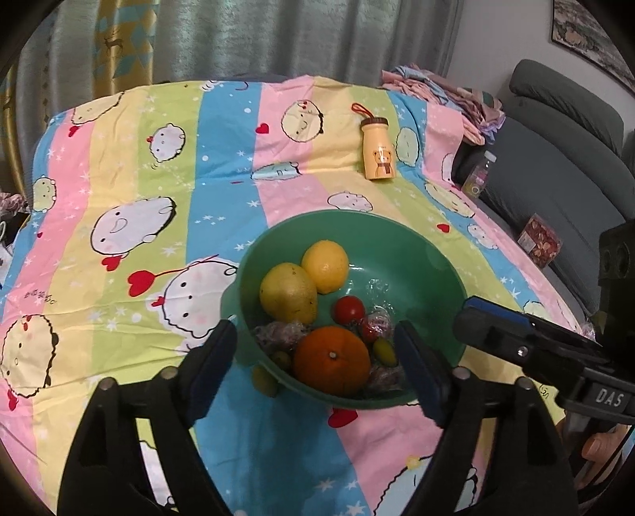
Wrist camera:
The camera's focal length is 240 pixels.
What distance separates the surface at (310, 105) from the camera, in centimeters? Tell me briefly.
42.8 cm.

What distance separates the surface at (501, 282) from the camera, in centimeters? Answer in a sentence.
The camera is 34.3 cm from the surface at (501, 282).

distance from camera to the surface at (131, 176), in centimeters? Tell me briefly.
35.4 cm or so.

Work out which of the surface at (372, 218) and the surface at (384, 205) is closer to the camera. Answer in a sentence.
I'd say the surface at (372, 218).

